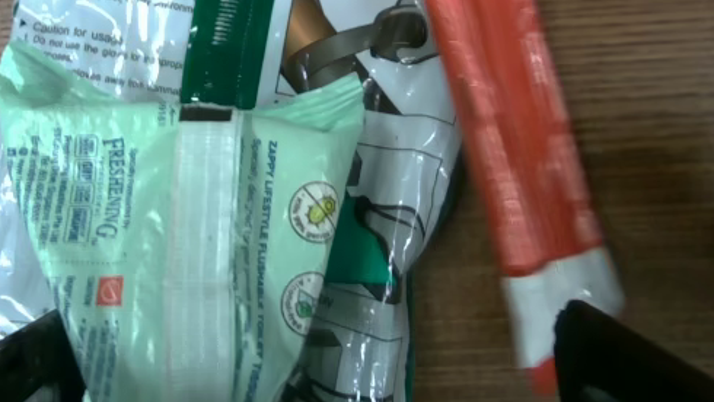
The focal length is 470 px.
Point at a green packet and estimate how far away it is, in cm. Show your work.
Position in the image: (181, 198)
Opposite edges: (27, 230), (327, 262)
Apparent span = √((327 - 27)² + (262 - 230)²) = 302 px
True span ≈ 6.2 cm
Distance = focal length × true span / apparent span = 470 × 6.2 / 302 = 9.6 cm
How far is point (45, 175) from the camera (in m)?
0.099
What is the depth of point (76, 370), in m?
0.086
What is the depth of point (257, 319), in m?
0.097
